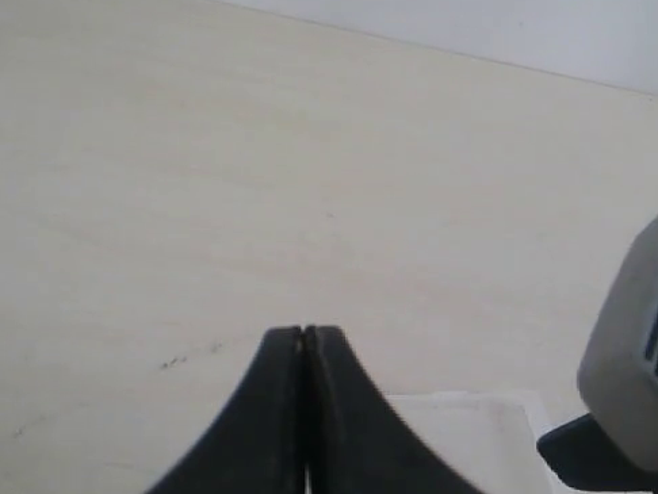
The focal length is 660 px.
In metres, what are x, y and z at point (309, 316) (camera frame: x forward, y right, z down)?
(0.407, -0.012, 0.042)

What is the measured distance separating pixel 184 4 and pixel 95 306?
316 millimetres

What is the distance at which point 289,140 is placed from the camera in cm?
49.8

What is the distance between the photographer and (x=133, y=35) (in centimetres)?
52.9

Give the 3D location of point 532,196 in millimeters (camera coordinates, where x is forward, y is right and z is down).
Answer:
(524, 157, -39)

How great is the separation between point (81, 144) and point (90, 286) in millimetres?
117

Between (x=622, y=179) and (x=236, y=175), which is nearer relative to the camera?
(x=236, y=175)

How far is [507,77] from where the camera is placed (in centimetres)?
62.0

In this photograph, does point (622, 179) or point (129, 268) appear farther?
point (622, 179)

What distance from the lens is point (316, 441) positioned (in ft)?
0.306

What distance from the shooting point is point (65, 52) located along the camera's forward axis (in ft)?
1.633

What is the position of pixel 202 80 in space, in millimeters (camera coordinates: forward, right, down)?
(516, -100, -132)

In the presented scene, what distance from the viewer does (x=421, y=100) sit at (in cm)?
56.7

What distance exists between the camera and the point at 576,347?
443 mm

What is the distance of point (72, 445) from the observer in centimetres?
32.9

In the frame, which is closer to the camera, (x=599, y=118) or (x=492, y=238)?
(x=492, y=238)

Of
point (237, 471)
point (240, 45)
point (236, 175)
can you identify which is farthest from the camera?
point (240, 45)

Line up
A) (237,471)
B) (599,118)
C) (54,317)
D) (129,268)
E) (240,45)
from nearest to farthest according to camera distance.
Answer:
(237,471) → (54,317) → (129,268) → (240,45) → (599,118)

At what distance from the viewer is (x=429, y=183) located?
0.505 m

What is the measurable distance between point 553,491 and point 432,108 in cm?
31.2

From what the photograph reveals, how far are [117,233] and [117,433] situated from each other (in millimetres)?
127

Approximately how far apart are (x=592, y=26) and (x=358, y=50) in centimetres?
20.9

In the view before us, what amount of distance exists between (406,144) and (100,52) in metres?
0.252
